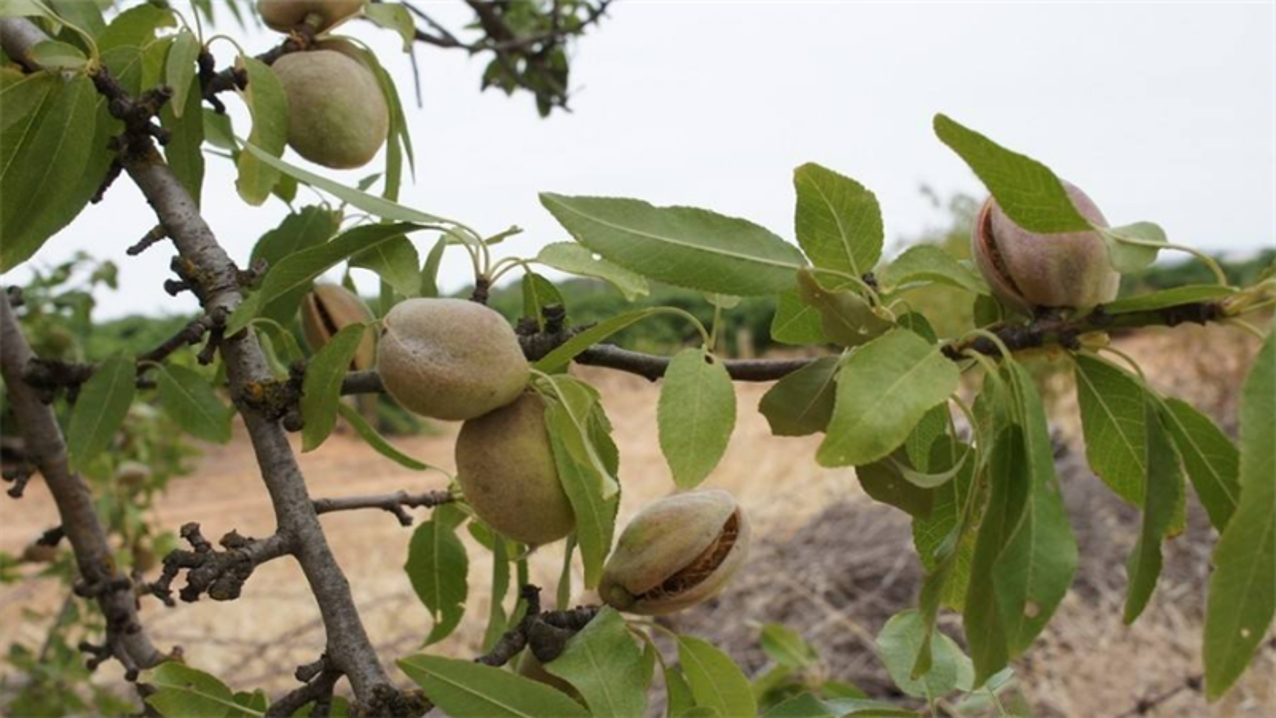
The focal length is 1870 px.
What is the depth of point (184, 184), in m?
0.614
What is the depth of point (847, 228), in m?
0.487
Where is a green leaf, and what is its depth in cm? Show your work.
Pixel: (1032, 528)
Edge pixels: (1016, 362), (1032, 640)
Size in pixels = √((1032 - 1016)² + (640 - 362)²) = 278 px
True size ≈ 6.5 cm
Depth = focal length × true size / size in pixels = 1870 × 6.5 / 278 = 43.7 cm
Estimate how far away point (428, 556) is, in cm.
64.8
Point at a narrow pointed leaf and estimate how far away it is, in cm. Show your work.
Pixel: (678, 244)
Edge pixels: (541, 203), (799, 267)
Size in pixels = √((799 - 541)² + (267 - 203)²) = 266 px
True size ≈ 6.9 cm
Depth = focal length × true size / size in pixels = 1870 × 6.9 / 266 = 48.5 cm
